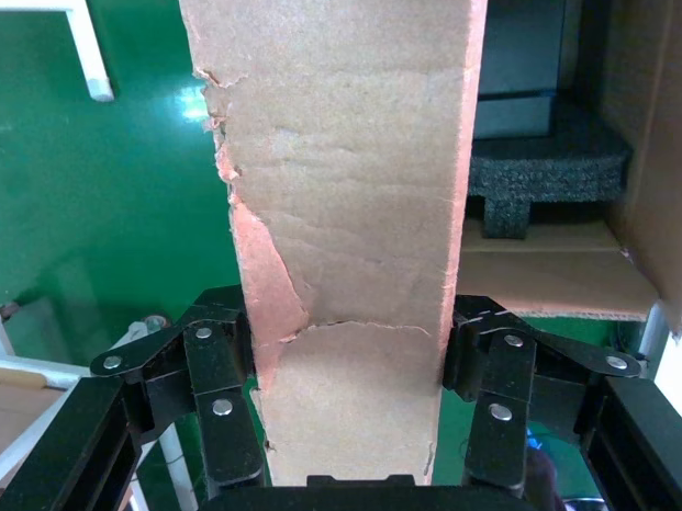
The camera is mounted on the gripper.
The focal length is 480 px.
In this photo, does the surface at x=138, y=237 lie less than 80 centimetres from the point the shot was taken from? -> no
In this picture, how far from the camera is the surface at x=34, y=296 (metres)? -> Along the camera's viewing axis, the surface at x=34, y=296 is 1.766 metres out.
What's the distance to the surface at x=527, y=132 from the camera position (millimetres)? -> The camera sees the surface at x=527, y=132 at a depth of 503 millimetres.
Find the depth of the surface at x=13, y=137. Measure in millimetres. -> The surface at x=13, y=137 appears at a camera distance of 1403 millimetres.
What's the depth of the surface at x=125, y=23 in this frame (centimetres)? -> The surface at x=125, y=23 lies at roughly 114.6 centimetres from the camera.
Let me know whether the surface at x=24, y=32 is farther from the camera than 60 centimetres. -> yes
